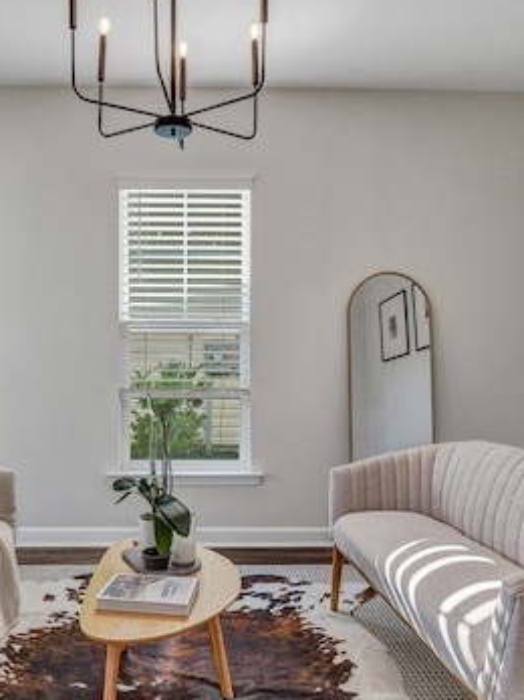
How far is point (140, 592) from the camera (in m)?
1.82
